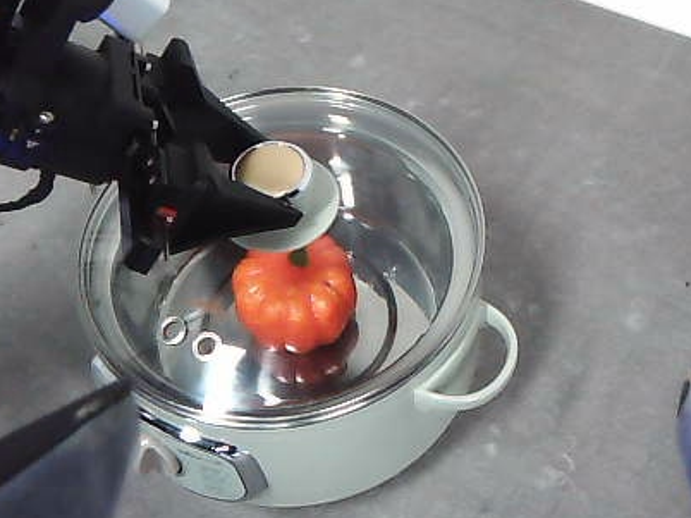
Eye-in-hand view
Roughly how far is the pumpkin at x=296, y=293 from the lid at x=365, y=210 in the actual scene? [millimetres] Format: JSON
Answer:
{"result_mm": 103}
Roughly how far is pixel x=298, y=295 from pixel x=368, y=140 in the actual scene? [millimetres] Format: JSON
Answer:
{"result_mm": 115}
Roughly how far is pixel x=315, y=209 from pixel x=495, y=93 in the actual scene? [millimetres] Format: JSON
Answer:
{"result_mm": 352}
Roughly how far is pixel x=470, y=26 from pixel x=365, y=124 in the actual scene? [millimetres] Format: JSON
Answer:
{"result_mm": 326}
